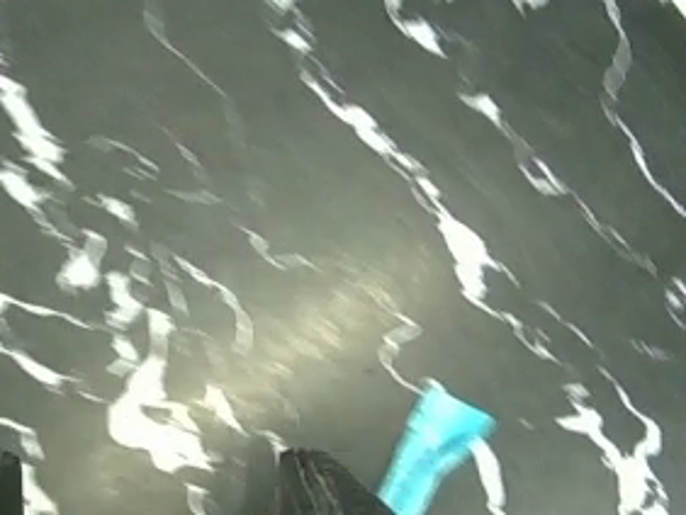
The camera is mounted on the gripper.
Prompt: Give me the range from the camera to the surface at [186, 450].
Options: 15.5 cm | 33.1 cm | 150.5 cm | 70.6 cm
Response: 33.1 cm

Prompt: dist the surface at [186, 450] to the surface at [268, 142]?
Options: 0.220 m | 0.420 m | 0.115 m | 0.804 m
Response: 0.115 m

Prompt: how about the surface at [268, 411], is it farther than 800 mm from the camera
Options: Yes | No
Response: No

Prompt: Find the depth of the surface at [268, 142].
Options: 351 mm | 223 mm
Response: 351 mm

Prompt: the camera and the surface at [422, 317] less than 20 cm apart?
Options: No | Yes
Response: No

